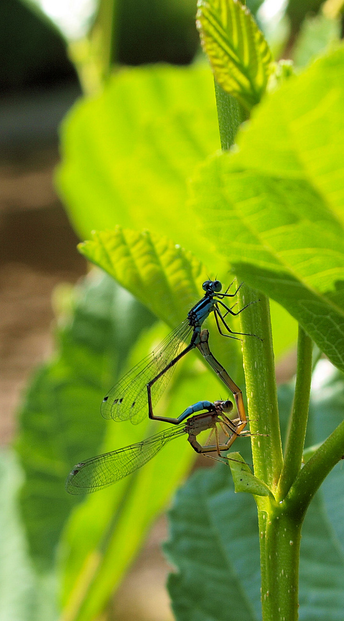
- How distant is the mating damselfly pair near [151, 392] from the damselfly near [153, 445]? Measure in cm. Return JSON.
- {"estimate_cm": 0.8}
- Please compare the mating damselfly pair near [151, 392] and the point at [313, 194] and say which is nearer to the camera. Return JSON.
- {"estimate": "point at [313, 194]"}
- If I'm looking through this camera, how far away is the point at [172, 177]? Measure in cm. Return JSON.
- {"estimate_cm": 14.4}
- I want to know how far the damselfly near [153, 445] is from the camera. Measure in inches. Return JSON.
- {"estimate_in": 5.5}
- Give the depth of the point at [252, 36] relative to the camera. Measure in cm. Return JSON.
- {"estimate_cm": 8.4}
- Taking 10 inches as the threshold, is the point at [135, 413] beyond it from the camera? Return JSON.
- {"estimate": false}
